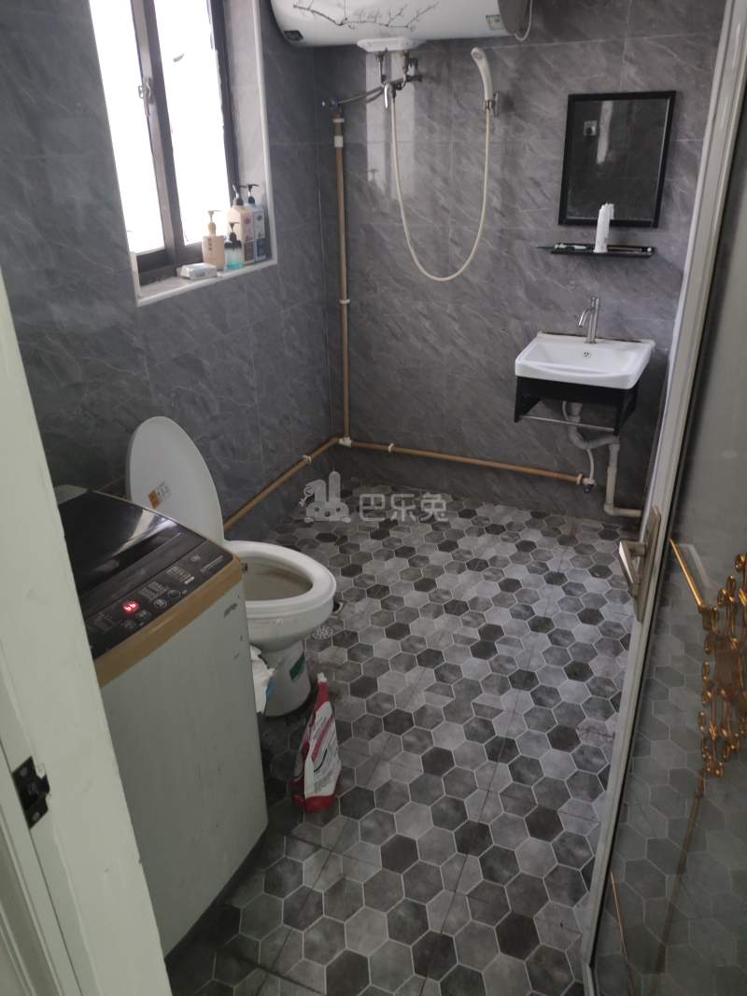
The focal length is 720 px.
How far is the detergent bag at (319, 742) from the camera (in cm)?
174.0
